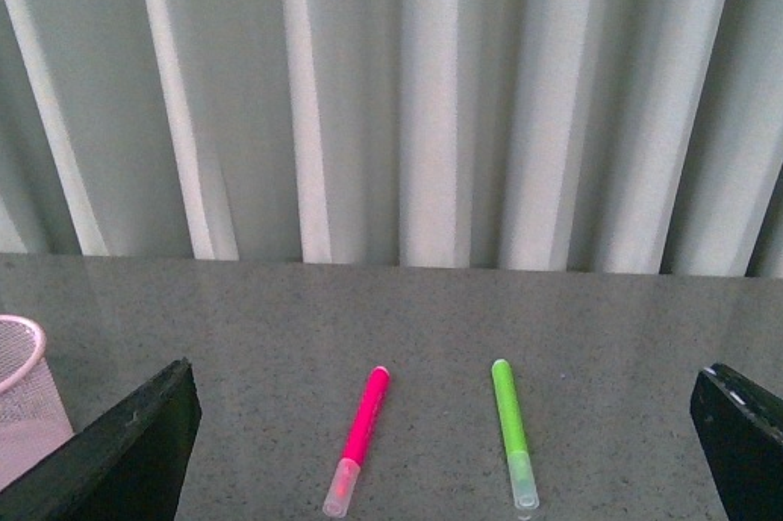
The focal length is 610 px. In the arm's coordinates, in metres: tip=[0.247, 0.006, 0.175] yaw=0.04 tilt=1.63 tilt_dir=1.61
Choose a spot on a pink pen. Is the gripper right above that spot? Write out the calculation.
Pink pen: at (352, 458)
Where the gripper would land: below the picture
Offset right in the picture ≈ -0.038 m
Offset up in the picture ≈ 0.223 m
Picture right, in the arm's axes = (cos(yaw), sin(yaw)) = (cos(0.04), sin(0.04)) = (0.999, 0.040)
Picture up, in the arm's axes = (-sin(yaw), cos(yaw)) = (-0.040, 0.999)
Move = offset right × picture right + offset up × picture up = -0.038 × (0.999, 0.040) + 0.223 × (-0.040, 0.999) = (-0.047, 0.221) m
Goal = tip + move = (0.247, 0.006) + (-0.047, 0.221) = (0.200, 0.227) m
Length of the move = √((-0.047)² + 0.221²) = 0.226 m
Lined up (within 0.02 m)? 0.226 ≥ 0.02, so no
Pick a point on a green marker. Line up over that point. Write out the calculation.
Green marker: at (514, 438)
Where the gripper would land: below the picture
Offset right in the picture ≈ 0.076 m
Offset up in the picture ≈ 0.238 m
Picture right, in the arm's axes = (cos(yaw), sin(yaw)) = (cos(0.04), sin(0.04)) = (0.999, 0.040)
Picture up, in the arm's axes = (-sin(yaw), cos(yaw)) = (-0.040, 0.999)
Move = offset right × picture right + offset up × picture up = 0.076 × (0.999, 0.040) + 0.238 × (-0.040, 0.999) = (0.066, 0.241) m
Goal = tip + move = (0.247, 0.006) + (0.066, 0.241) = (0.313, 0.247) m
Length of the move = √(0.066² + 0.241²) = 0.250 m
Lined up before the move (within 0.02 m)? 0.250 ≥ 0.02, so no
